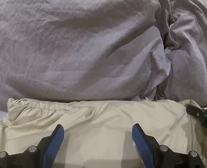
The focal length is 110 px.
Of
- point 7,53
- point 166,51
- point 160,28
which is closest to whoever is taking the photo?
point 7,53

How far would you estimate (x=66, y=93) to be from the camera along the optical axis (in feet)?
0.581

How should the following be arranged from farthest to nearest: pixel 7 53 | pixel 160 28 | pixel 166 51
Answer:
pixel 166 51
pixel 160 28
pixel 7 53

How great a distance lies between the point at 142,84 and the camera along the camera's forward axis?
23.3 cm

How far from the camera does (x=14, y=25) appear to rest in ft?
0.370

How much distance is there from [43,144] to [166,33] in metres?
0.301

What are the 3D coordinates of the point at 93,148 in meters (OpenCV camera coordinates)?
(-0.011, 0.072, 0.114)

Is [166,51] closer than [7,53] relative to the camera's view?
No

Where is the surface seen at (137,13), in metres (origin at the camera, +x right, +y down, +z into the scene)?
(0.056, -0.115, 0.152)

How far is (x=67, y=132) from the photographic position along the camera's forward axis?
12.6cm

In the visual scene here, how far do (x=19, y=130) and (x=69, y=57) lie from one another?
12.9cm

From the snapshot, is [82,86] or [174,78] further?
[174,78]

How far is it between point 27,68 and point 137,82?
7.80 inches

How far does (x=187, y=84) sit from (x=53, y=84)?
28.3cm

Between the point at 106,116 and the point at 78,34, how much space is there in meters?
0.122

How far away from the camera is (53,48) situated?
0.146 m

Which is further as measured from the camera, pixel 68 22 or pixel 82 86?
pixel 82 86

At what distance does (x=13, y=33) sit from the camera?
117mm

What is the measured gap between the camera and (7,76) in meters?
0.140

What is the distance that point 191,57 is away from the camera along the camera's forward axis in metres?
0.186

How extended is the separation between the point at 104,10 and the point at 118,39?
0.164ft

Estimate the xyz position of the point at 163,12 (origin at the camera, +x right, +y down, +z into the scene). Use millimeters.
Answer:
(129, -158, 183)

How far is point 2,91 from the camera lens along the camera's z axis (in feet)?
0.487
